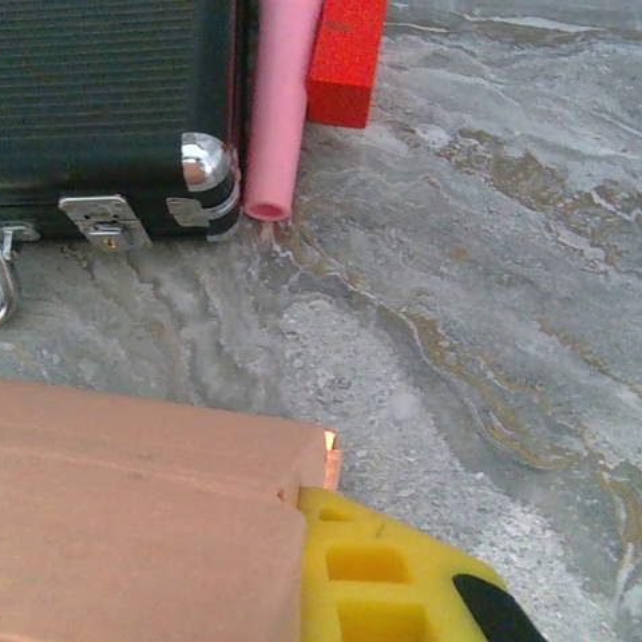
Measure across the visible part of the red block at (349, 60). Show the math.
Physical size ≈ 3.0 cm
Edges: (313, 55), (376, 65)
Size in pixels = √((376 - 313)² + (65 - 55)²) = 64 px
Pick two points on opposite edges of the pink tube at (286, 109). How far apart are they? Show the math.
Physical size ≈ 2.5 cm
Edges: (254, 107), (306, 111)
Size in pixels = √((306 - 254)² + (111 - 107)²) = 52 px
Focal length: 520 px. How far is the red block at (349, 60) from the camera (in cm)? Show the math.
Depth = focal length · physical size / size in pixels = 520 · 3.0 / 64 = 24.4 cm
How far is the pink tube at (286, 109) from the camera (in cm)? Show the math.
Depth = focal length · physical size / size in pixels = 520 · 2.5 / 52 = 25.0 cm
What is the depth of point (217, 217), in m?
0.213
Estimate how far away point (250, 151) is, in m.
0.235
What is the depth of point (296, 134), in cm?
24.1
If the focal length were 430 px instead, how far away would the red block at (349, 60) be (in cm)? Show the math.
Depth = focal length · physical size / size in pixels = 430 · 3.0 / 64 = 20.2 cm
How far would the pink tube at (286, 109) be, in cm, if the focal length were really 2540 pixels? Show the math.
Depth = focal length · physical size / size in pixels = 2540 · 2.5 / 52 = 122.1 cm
